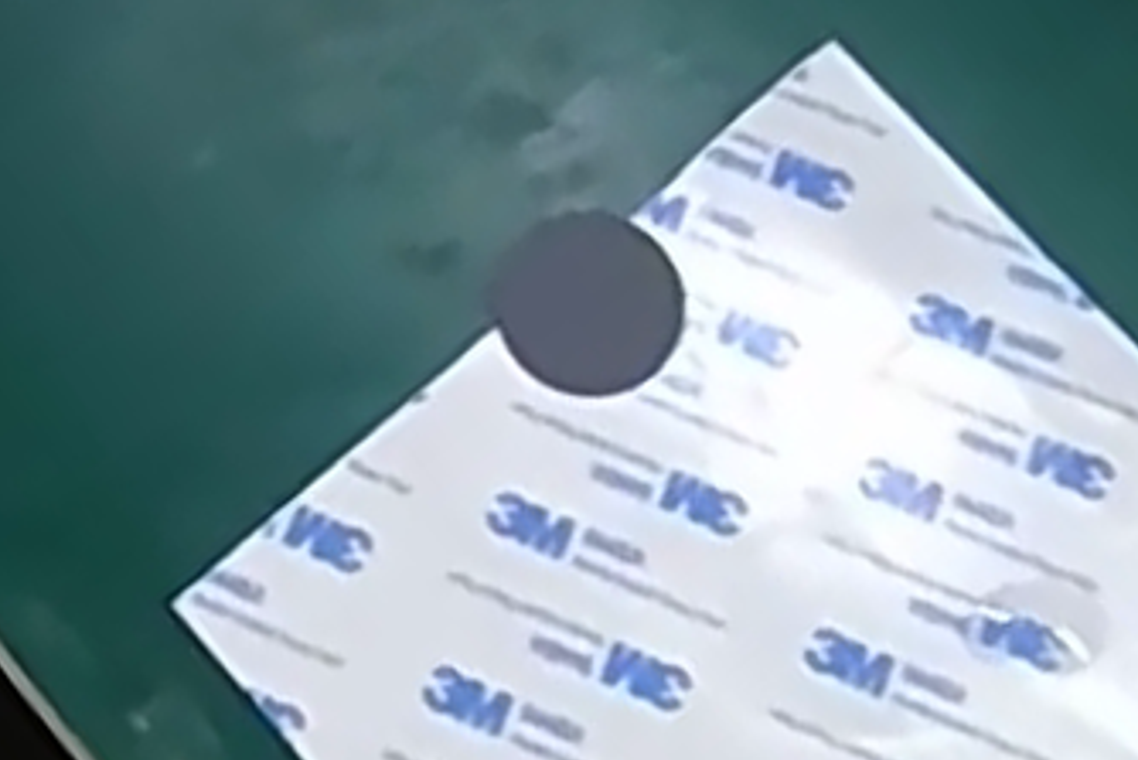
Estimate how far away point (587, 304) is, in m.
0.330
